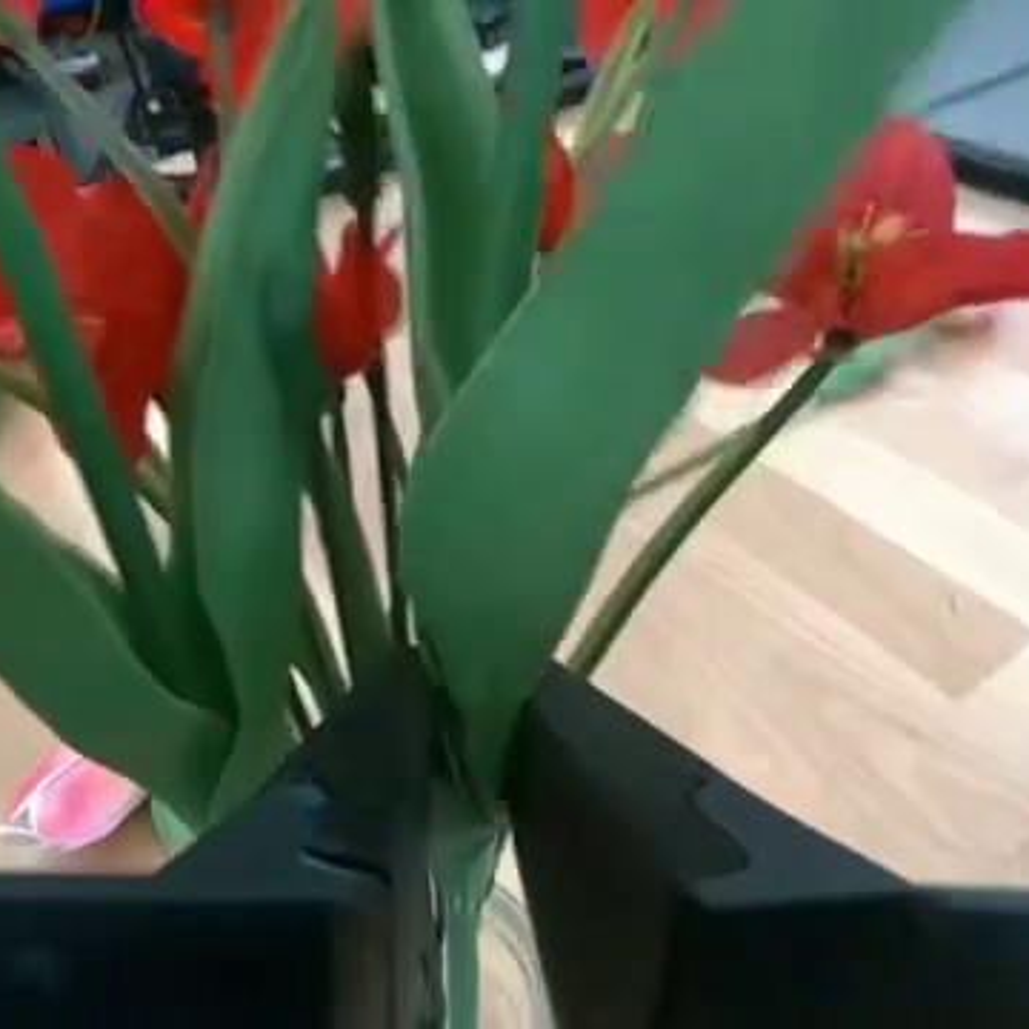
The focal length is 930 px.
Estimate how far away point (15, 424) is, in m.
0.536
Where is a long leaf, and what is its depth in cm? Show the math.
Location: (561, 413)
Opposite edges: (536, 286), (695, 381)
Apparent size = √((695 − 536)² + (381 − 286)²) = 185 px
True size ≈ 1.6 cm
Depth = focal length × true size ÷ apparent size = 930 × 1.6 ÷ 185 = 8.0 cm
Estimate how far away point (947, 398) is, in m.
0.443
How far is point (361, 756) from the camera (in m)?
0.075
